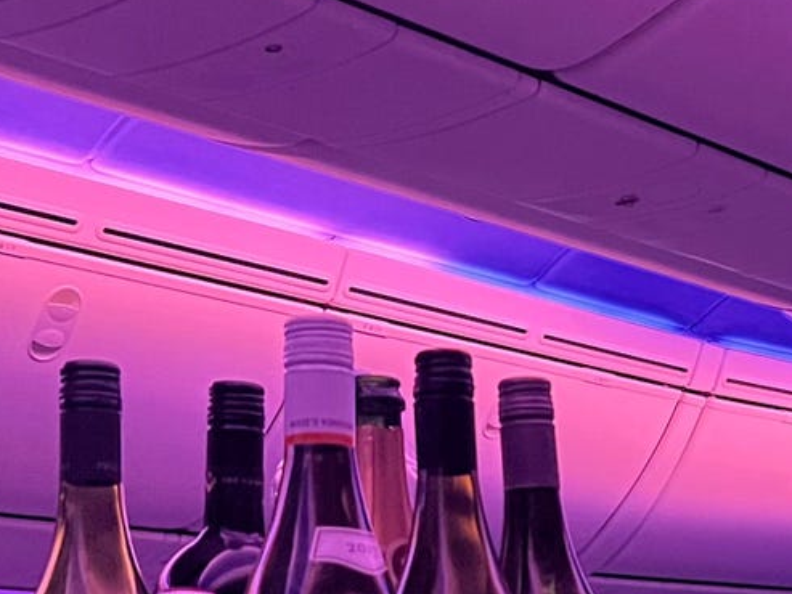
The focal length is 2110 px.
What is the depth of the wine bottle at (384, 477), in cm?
152.9
